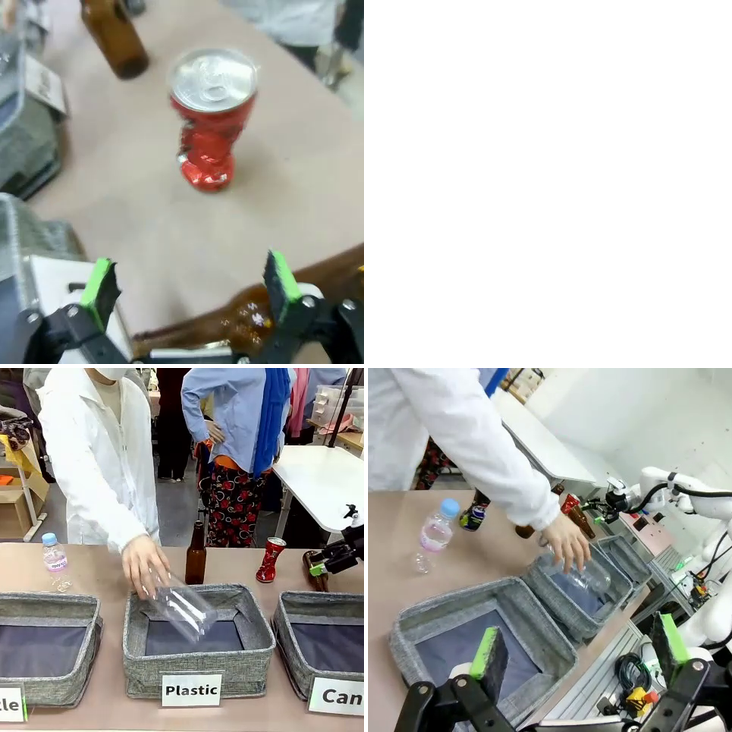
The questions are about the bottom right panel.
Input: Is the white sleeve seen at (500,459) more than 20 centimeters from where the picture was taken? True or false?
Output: True
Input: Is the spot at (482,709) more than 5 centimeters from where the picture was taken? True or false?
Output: True
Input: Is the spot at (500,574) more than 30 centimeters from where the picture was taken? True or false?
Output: True
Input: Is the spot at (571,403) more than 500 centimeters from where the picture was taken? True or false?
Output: False
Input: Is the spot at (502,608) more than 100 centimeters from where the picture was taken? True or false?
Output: False
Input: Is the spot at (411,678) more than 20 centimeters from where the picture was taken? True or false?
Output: True
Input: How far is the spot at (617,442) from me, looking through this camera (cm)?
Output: Roughly 325.5 centimeters from the viewpoint.
